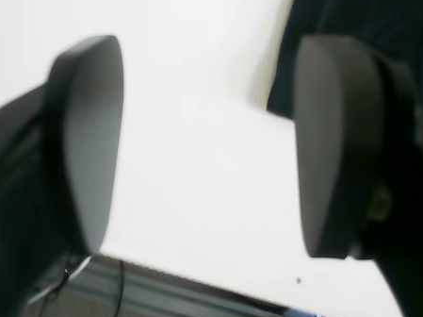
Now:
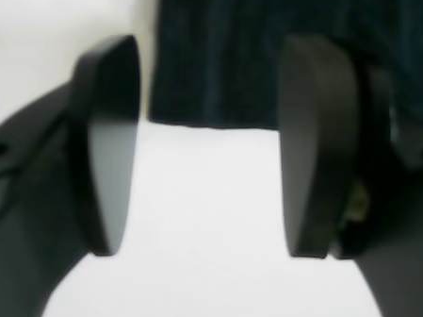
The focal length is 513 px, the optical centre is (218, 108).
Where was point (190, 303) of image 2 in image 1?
[272, 229]
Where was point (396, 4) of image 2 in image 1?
[420, 71]
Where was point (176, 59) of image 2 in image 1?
[284, 80]
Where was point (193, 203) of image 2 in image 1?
[282, 166]
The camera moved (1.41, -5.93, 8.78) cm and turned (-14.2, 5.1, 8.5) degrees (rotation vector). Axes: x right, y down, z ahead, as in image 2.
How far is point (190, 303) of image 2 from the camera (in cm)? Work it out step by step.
Match in image 1: (272, 229)
Lens distortion: small
With the camera's turn undone = (272, 229) rotated by (14.2, -5.1, -8.5) degrees = (233, 94)
Parallax in y = 94 - 303 = -209 px
Pixels from centre = 94 - 108 = -14 px
Depth = (focal length * move down - pixels from centre * move ahead) / parallax = (513 * (-5.93) - (-14) * 8.78) / (-209) = (-3042.09 - (-122.92)) / (-209) = -2919.17 / (-209) = 14.0 cm
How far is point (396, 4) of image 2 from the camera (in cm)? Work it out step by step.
Match in image 1: (420, 71)
Lens distortion: small
With the camera's turn undone = (420, 71) rotated by (14.2, -5.1, -8.5) degrees = (361, -86)
Parallax in y = -86 - 4 = -90 px
Pixels from centre = -86 - 108 = -194 px
Depth = (focal length * move down - pixels from centre * move ahead) / parallax = (513 * (-5.93) - (-194) * 8.78) / (-90) = (-3042.09 - (-1703.32)) / (-90) = -1338.77 / (-90) = 14.9 cm
